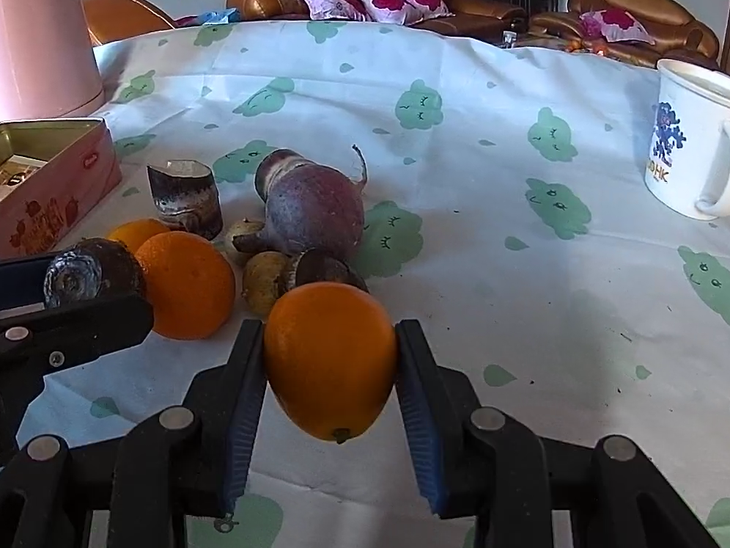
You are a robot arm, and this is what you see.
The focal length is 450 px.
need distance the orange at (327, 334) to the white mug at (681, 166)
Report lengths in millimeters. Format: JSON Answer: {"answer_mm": 291}
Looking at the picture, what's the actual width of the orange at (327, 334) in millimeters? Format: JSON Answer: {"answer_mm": 31}
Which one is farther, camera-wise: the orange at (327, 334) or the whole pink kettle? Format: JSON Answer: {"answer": "whole pink kettle"}
